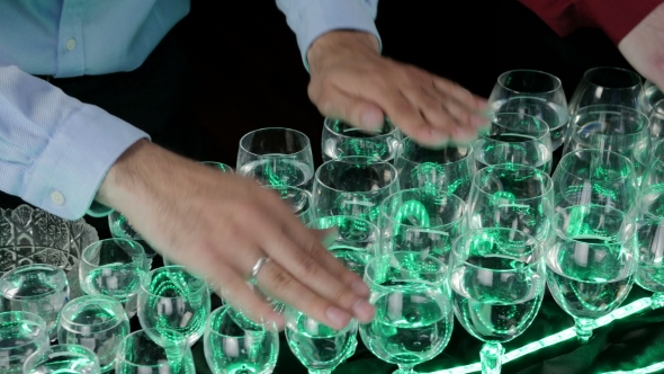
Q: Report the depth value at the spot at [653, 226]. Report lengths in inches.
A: ~42.0 in
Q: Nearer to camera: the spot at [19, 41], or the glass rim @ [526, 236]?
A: The glass rim @ [526, 236]
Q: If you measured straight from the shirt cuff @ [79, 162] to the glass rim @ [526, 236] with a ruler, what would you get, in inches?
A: ~13.4 in
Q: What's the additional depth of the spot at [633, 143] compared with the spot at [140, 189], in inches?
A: ~9.3 in
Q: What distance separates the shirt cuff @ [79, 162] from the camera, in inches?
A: ~39.9 in
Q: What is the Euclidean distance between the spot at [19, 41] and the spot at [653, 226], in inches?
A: ~23.6 in
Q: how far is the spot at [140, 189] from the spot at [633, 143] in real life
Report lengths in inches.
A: ~18.6 in
